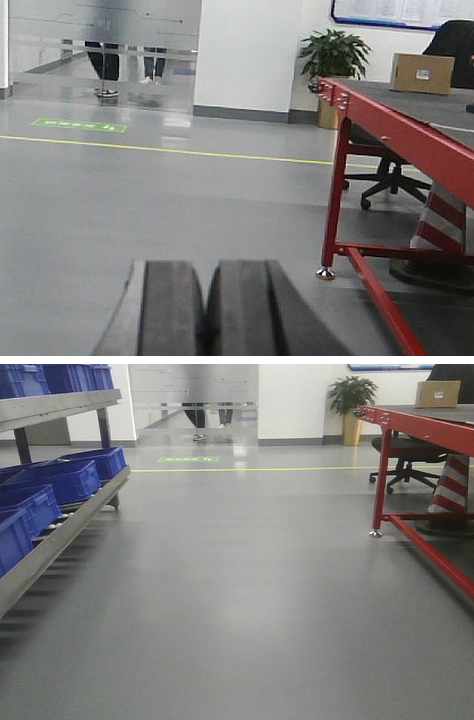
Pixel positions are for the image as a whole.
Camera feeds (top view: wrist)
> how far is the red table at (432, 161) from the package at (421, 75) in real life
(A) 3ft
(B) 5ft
A
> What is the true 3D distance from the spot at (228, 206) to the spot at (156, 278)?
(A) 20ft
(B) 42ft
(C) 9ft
C
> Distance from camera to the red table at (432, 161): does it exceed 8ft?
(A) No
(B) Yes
A
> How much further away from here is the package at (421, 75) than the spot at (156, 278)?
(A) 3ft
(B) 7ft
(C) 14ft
B
